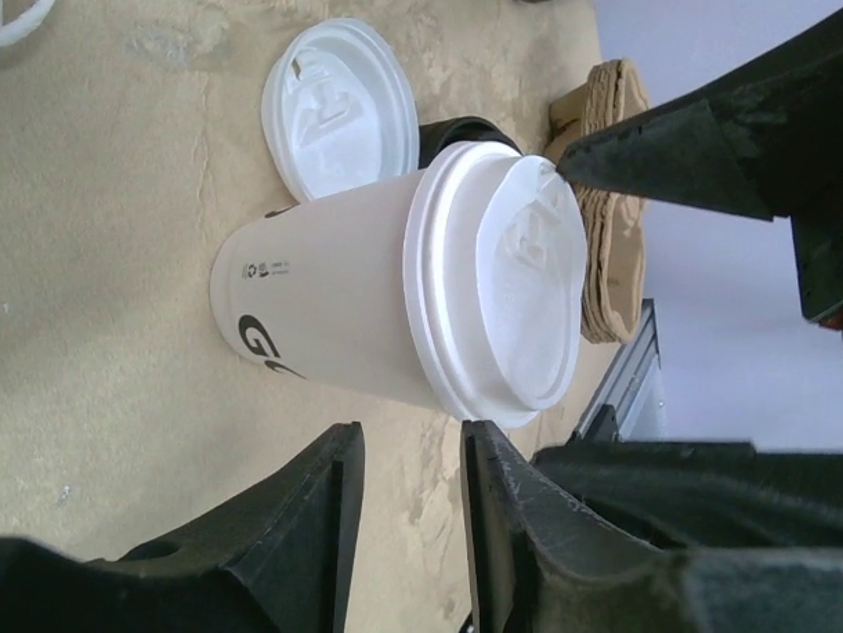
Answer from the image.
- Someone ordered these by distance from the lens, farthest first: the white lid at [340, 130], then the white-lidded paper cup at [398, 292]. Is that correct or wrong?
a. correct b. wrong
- a
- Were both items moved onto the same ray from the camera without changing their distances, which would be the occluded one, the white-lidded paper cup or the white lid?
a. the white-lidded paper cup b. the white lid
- b
